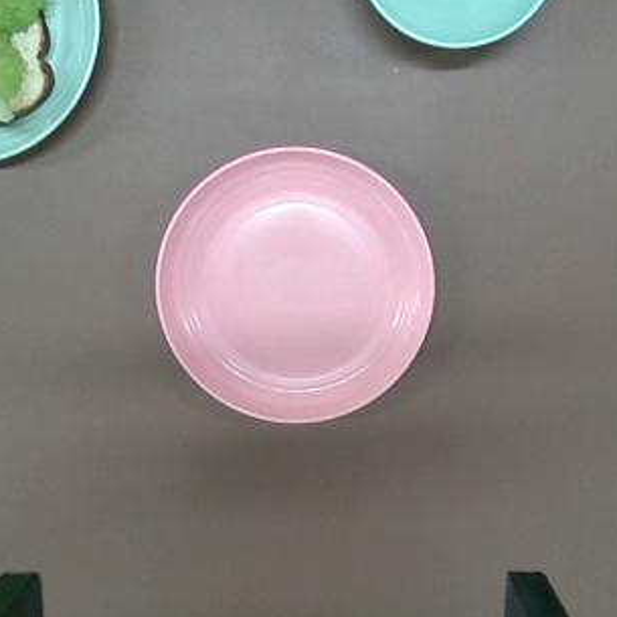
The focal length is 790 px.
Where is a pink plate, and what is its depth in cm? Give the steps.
Location: (294, 259)
Edges: (156, 285), (433, 285)
Apparent span = 433 − 156 = 277 px
True span ≈ 19.7 cm
Distance = focal length × true span ÷ apparent span = 790 × 19.7 ÷ 277 = 56.2 cm
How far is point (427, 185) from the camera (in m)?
0.57
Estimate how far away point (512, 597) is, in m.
0.14
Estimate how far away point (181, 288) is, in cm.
56.4
